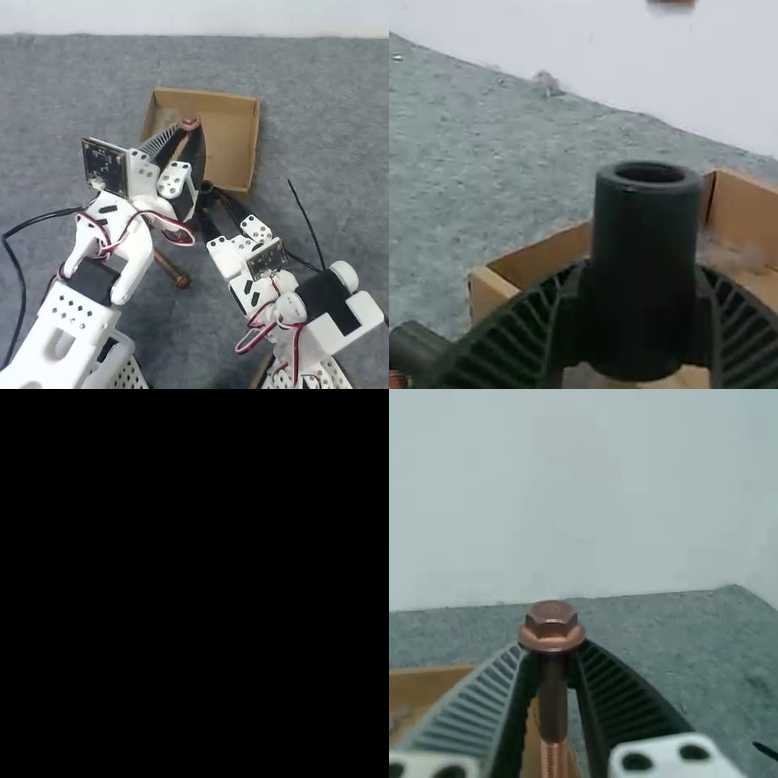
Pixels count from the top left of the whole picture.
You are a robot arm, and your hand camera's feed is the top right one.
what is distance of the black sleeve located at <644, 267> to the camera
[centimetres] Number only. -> 10.8
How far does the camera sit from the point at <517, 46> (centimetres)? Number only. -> 62.1
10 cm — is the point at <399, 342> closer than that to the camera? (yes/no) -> No
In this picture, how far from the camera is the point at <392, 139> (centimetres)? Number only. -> 46.6
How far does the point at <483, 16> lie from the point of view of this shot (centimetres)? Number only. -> 63.5
